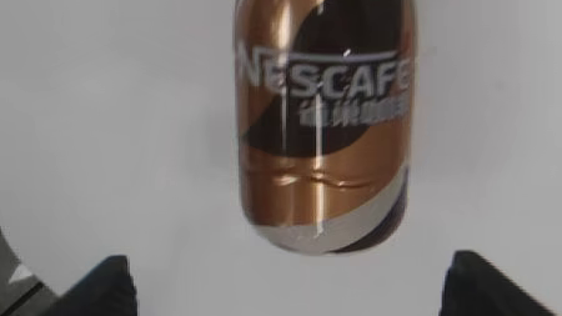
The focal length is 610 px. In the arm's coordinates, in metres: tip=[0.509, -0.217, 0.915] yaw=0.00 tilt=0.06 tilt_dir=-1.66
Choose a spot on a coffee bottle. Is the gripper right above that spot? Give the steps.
Coffee bottle: at (324, 66)
Where the gripper would land: (283, 127)
Gap right in the image ≈ 0.011 m
Gap up in the image ≈ 0.019 m
Image right, in the arm's axes = (cos(yaw), sin(yaw)) = (cos(0.00), sin(0.00)) = (1.000, 0.000)
Image up, in the arm's axes = (-sin(yaw), cos(yaw)) = (0.000, 1.000)
Move = gap right × image right + gap up × image up = 0.011 × (1.000, 0.000) + 0.019 × (0.000, 1.000) = (0.011, 0.019) m
New position = tip + move = (0.509, -0.217) + (0.011, 0.019) = (0.520, -0.198) m
Length of the move = √(0.011² + 0.019²) = 0.022 m
Lined up (within 0.02 m)? 0.022 ≥ 0.02, so no
